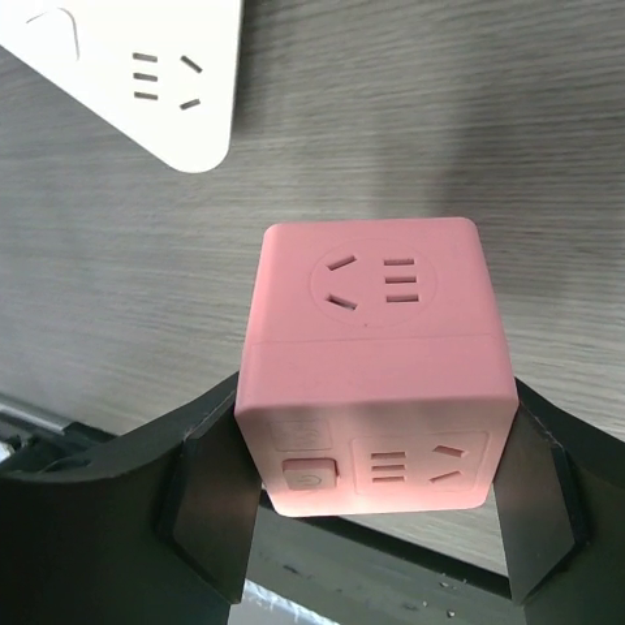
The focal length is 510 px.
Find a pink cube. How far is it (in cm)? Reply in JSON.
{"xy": [375, 353], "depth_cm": 10.7}
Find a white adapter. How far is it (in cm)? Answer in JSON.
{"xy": [128, 67], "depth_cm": 16.4}
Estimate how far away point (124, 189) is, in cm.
27.0
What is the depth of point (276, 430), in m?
0.105
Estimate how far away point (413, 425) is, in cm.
10.6
